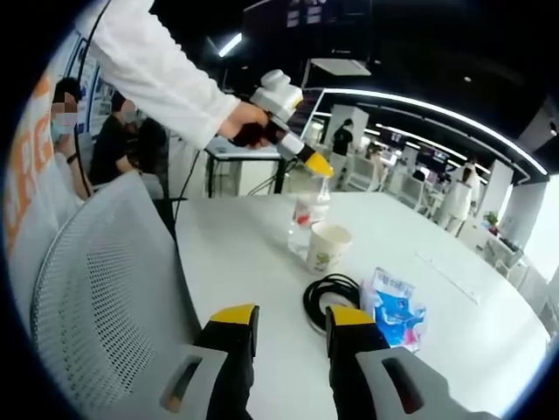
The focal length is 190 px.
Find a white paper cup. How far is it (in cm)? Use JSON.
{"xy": [334, 247], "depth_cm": 28.3}
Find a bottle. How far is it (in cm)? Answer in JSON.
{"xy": [311, 206], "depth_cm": 31.6}
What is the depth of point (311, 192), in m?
0.315
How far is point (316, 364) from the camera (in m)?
0.171
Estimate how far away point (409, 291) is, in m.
0.278
